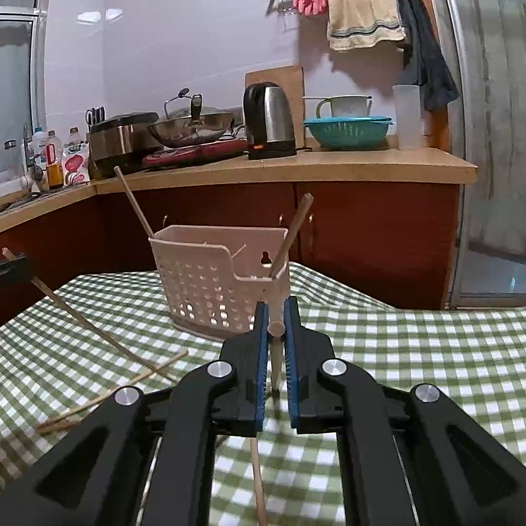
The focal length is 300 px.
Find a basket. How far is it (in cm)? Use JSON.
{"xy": [214, 273], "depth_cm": 35.2}
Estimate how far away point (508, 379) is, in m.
0.239
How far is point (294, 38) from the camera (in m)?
1.049
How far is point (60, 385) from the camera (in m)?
0.291
